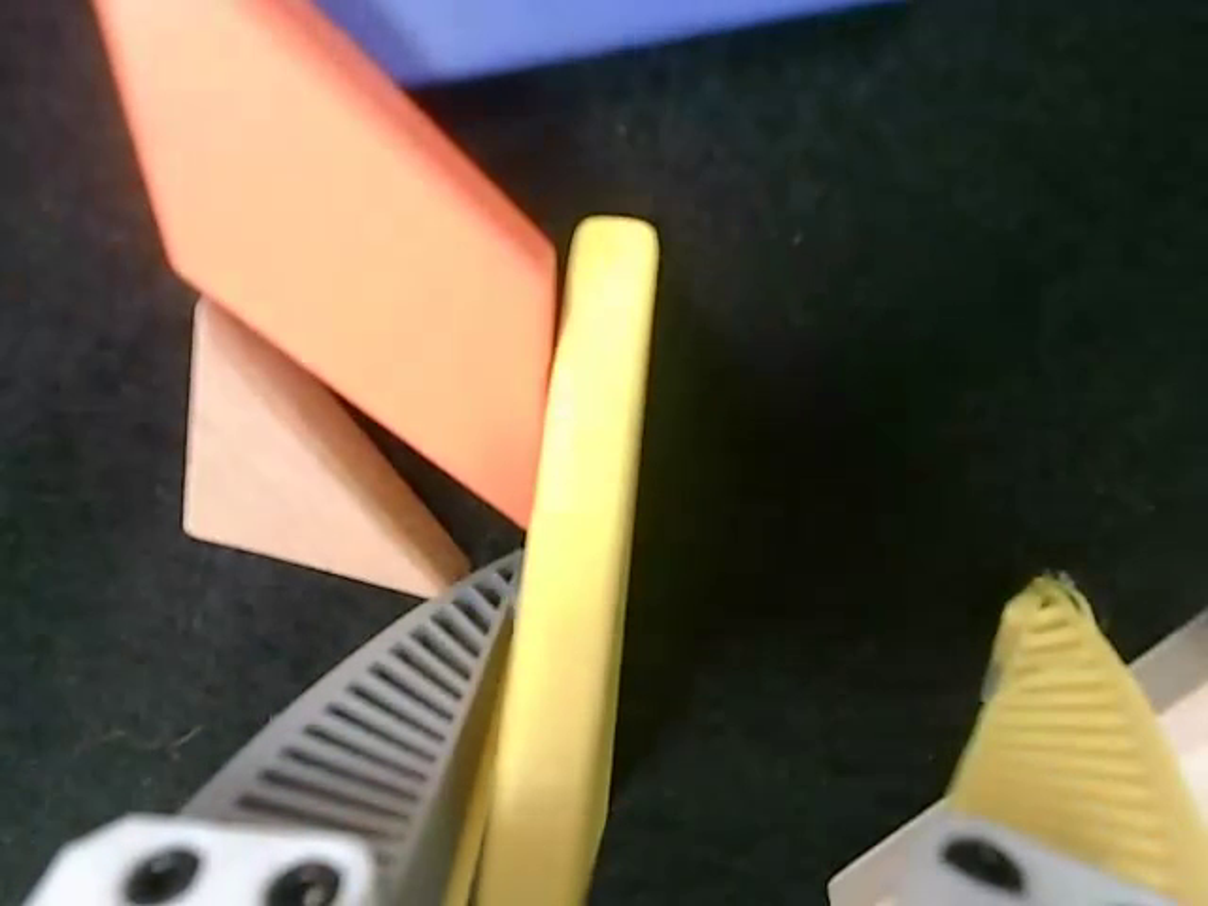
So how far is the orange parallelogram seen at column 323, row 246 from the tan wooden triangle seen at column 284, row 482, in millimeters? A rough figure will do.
Straight line: 35 mm.
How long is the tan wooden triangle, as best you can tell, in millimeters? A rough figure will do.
Estimated 37 mm.
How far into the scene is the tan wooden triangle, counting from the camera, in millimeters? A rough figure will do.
It's about 102 mm away.
